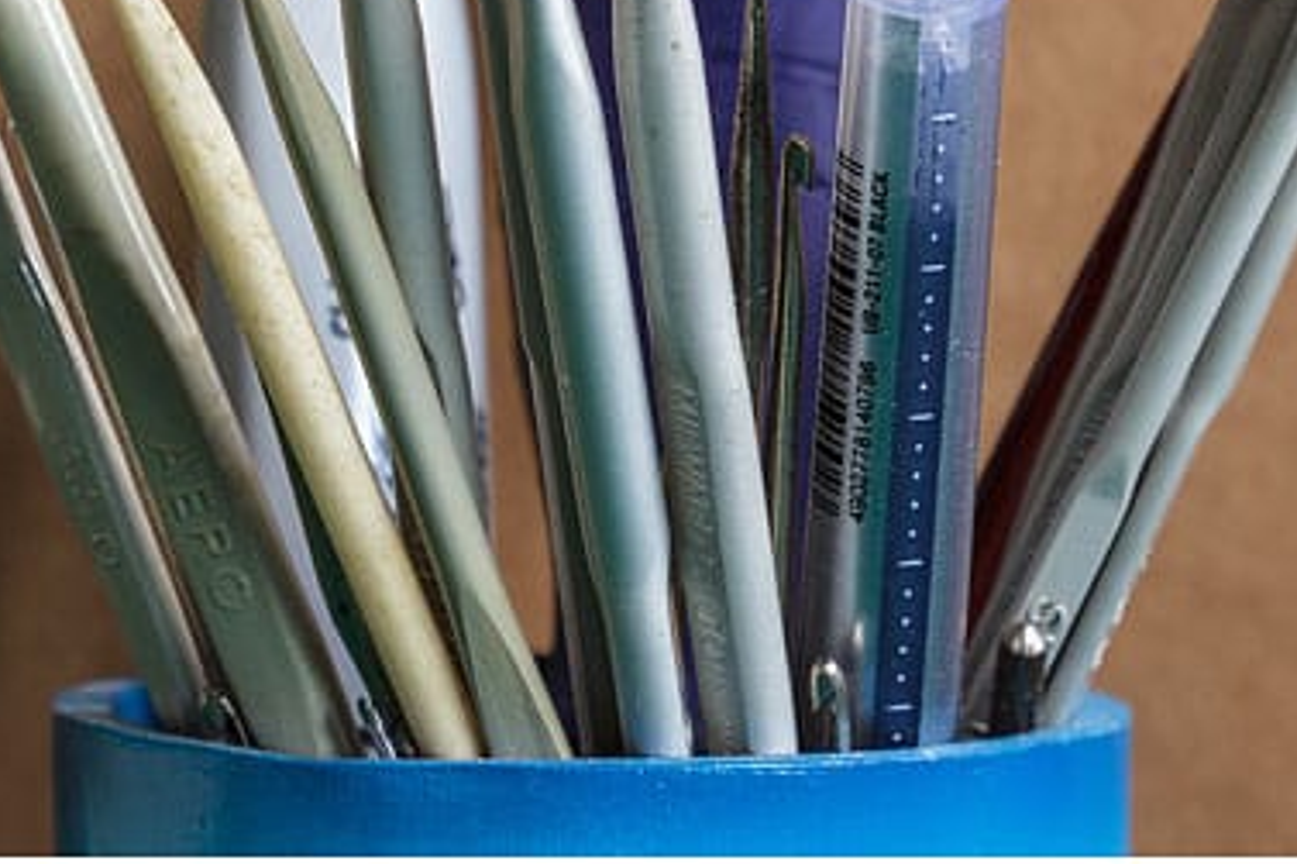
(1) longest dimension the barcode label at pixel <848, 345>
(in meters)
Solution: 0.025
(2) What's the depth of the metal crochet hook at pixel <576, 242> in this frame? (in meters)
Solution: 0.308
